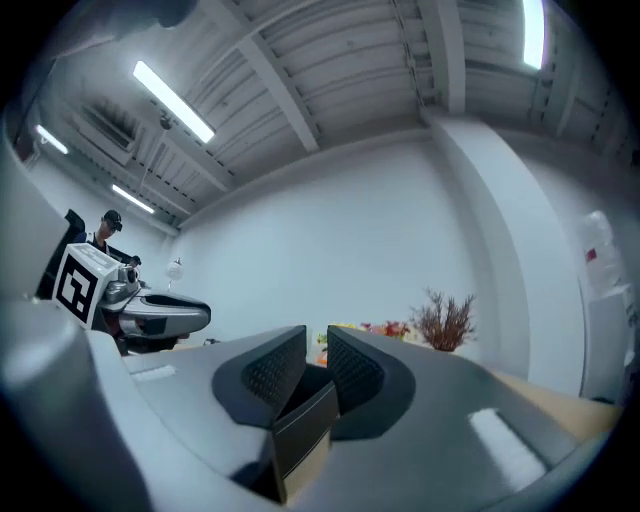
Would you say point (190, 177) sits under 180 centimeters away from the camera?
No
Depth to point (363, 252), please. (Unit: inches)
45 inches
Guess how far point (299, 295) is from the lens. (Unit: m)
1.24 meters
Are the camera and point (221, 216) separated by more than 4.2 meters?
No
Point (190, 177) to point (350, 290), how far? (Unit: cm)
402 centimeters
